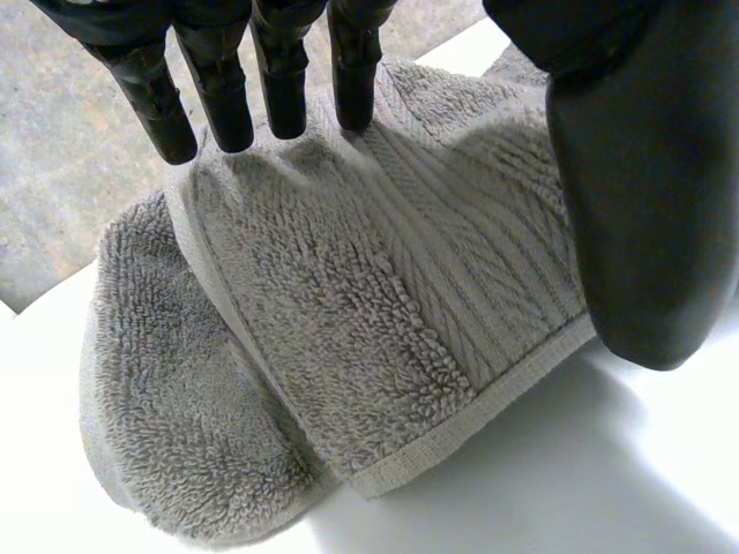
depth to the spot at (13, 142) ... 0.567 m
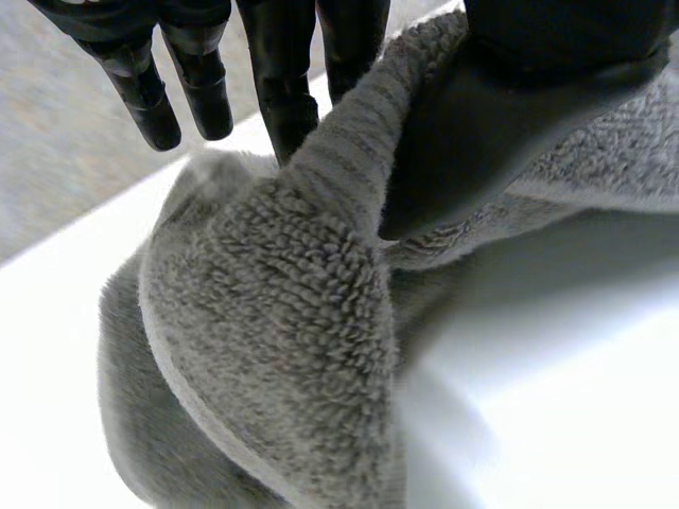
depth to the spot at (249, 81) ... 0.689 m
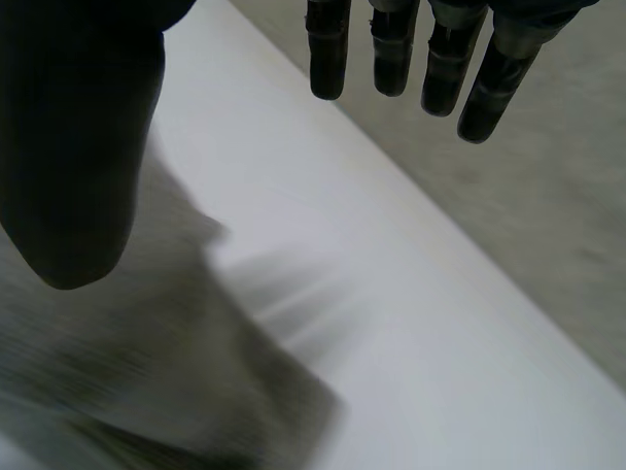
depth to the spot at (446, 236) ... 0.620 m
